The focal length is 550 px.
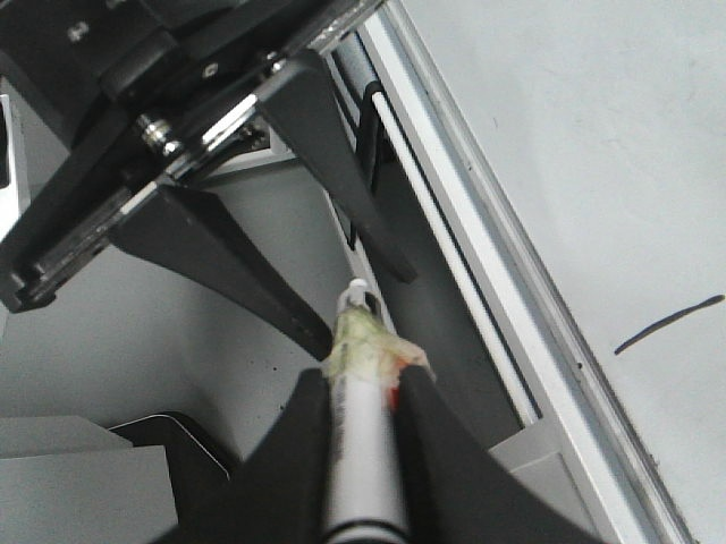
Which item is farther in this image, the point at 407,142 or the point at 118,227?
the point at 407,142

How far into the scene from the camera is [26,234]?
162mm

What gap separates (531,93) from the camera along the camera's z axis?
253mm

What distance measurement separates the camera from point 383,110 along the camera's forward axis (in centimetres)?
47.0

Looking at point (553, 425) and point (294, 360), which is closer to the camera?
point (553, 425)

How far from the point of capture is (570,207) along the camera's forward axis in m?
0.247

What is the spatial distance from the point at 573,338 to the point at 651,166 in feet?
0.340

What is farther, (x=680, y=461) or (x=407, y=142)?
(x=407, y=142)

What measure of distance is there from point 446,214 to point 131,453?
64.4cm

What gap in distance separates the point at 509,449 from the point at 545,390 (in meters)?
0.098

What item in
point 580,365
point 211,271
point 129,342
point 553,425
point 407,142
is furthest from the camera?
point 129,342

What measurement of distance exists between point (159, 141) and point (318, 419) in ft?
0.329

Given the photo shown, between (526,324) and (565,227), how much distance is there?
0.084 m

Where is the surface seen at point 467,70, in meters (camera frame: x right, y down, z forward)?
(0.055, -0.103, 0.305)

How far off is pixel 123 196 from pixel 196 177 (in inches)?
0.84

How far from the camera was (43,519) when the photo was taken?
0.594 m

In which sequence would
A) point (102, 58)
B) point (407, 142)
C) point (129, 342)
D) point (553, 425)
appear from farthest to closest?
1. point (129, 342)
2. point (407, 142)
3. point (553, 425)
4. point (102, 58)

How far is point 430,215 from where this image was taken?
42.3 cm

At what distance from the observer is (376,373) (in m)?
0.119

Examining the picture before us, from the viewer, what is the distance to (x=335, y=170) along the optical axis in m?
0.159

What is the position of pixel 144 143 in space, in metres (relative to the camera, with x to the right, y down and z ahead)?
(-0.064, -0.034, 0.161)

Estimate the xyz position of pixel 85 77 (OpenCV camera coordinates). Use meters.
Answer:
(-0.073, -0.047, 0.145)

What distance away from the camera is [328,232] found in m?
1.283
